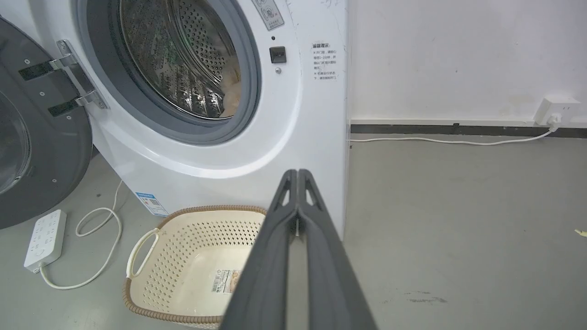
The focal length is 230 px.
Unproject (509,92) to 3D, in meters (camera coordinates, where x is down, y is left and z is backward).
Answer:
(-0.232, -0.726, -0.714)

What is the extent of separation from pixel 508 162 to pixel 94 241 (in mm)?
1397

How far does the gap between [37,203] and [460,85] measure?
3.980 ft

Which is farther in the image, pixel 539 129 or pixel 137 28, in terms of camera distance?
pixel 539 129

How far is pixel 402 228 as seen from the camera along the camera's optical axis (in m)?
0.610

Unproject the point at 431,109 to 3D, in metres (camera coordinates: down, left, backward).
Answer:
(-0.194, -0.518, -0.821)

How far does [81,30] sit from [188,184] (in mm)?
356

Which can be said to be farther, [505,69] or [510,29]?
[505,69]

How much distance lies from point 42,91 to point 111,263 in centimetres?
50.7

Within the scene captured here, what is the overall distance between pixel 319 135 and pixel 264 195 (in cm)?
21.3

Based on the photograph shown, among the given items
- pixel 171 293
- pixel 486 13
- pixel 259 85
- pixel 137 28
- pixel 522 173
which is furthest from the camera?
pixel 522 173

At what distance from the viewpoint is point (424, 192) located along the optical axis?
2.255 feet

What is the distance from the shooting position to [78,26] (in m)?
0.368

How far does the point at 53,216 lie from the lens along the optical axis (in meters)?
0.789

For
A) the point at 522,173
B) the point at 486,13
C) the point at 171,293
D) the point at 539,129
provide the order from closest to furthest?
the point at 171,293
the point at 486,13
the point at 522,173
the point at 539,129

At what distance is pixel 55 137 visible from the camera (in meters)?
0.430

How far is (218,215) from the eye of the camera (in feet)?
1.845

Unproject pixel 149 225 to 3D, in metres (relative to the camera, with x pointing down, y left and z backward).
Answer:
(0.209, 0.470, -0.739)

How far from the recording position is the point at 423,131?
87.1 cm

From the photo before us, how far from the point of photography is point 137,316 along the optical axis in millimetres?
529

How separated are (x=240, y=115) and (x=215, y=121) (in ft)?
0.523

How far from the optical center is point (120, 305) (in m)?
0.550

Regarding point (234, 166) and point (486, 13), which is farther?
point (486, 13)
